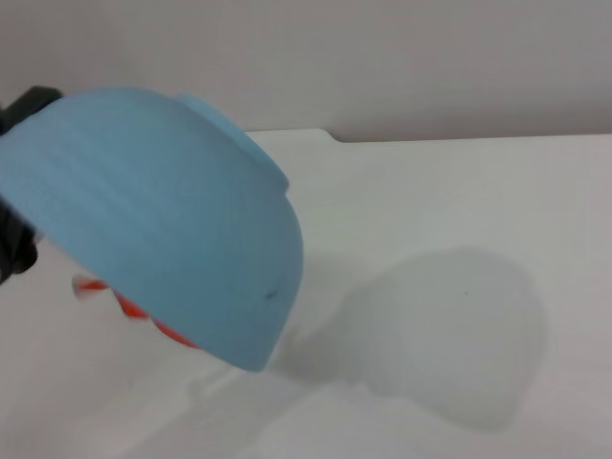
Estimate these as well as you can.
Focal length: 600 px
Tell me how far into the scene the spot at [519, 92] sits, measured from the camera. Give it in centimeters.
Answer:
It's 46.9 cm away.
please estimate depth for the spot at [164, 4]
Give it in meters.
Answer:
Approximately 0.625 m.
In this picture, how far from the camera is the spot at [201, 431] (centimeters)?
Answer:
It's 41.8 cm away.
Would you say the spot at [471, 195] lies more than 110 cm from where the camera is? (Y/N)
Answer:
N
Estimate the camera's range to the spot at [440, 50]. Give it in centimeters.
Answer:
47.6 cm.
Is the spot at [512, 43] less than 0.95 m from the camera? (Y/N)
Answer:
Y
